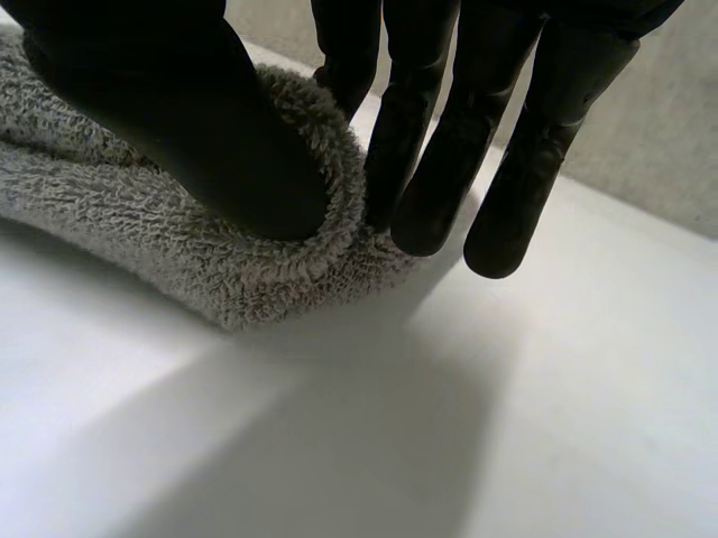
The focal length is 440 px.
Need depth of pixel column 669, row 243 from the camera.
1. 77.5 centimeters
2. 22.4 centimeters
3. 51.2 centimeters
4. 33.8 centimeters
3.

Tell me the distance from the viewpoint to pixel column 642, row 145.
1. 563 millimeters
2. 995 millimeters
1.

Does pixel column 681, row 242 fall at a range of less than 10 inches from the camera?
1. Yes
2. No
2.

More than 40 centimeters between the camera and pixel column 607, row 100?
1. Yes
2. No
1.

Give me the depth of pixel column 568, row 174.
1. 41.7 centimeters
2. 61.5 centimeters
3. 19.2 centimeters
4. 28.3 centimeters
2.

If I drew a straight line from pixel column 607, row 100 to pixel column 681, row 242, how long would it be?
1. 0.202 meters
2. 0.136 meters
1.

